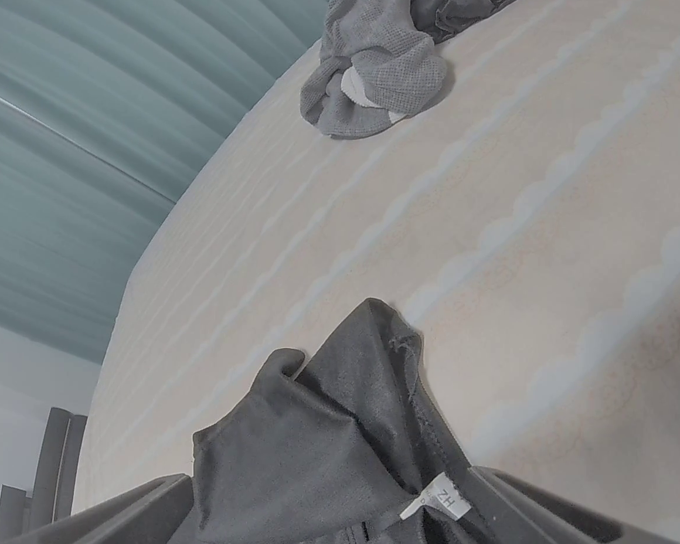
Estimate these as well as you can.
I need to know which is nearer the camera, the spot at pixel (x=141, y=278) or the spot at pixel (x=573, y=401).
the spot at pixel (x=573, y=401)
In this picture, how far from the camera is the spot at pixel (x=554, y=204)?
roughly 145 mm
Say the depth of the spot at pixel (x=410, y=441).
roughly 121 mm
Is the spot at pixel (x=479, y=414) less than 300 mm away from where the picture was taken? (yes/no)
yes
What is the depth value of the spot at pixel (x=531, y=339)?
roughly 122 mm
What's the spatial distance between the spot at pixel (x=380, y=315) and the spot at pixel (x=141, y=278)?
roughly 1098 mm
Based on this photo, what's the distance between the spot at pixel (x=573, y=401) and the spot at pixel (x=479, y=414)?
roughly 40 mm
